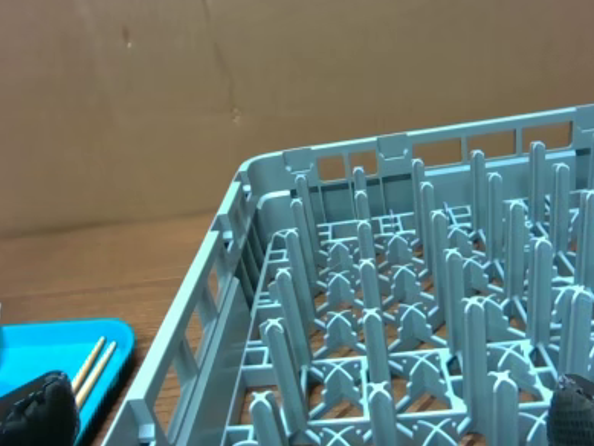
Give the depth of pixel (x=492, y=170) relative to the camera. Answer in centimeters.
It's about 45.5 cm away.

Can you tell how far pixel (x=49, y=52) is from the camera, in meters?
Close to 0.590 m.

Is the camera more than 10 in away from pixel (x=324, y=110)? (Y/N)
Y

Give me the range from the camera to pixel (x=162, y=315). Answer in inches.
That's 18.4 in.

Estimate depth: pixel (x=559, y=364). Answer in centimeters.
It's about 28.5 cm away.

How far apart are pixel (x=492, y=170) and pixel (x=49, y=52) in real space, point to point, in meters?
roughly 0.517 m

